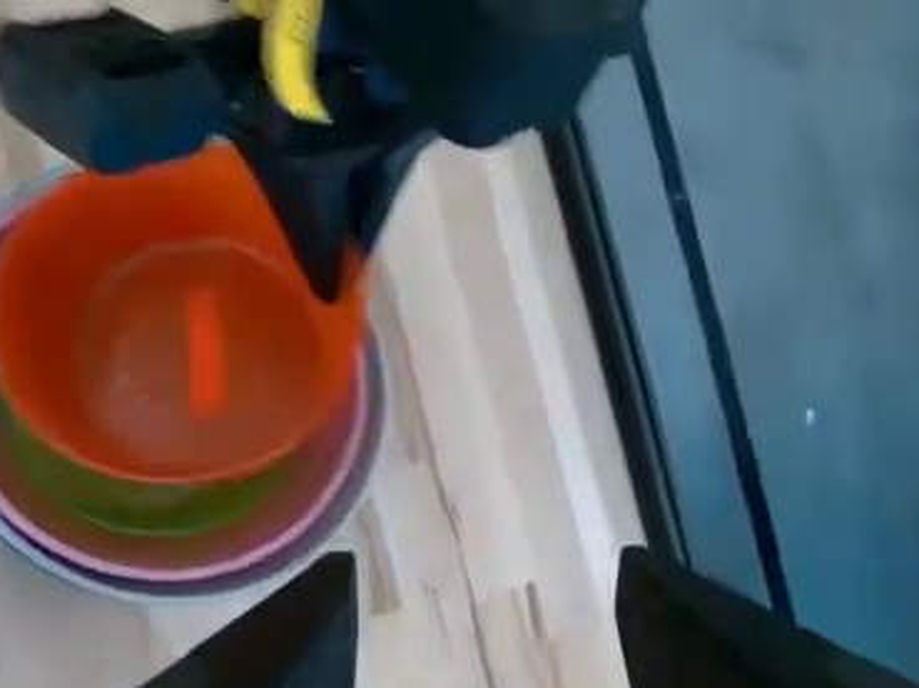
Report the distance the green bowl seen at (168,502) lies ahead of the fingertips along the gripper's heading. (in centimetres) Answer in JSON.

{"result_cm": 17.3}

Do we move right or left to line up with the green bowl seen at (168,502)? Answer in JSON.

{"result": "left"}

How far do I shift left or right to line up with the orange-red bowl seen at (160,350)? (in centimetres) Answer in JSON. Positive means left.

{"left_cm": 11.1}

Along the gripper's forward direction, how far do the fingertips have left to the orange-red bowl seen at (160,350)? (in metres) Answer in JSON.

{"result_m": 0.197}

